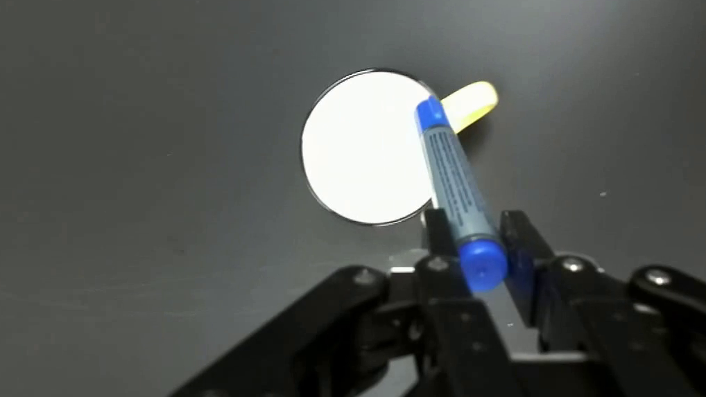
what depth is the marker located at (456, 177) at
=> It's 7.5 inches away.
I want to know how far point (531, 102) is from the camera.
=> Estimated at 14.2 inches.
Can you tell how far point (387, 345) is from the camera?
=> Point (387, 345) sits about 4.8 inches away.
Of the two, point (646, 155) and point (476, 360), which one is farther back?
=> Point (646, 155) is further away.
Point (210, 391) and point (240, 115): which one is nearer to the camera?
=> It's point (210, 391).
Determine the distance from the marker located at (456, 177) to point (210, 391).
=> 5.0 inches or so.
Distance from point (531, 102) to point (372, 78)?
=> approx 5.1 inches
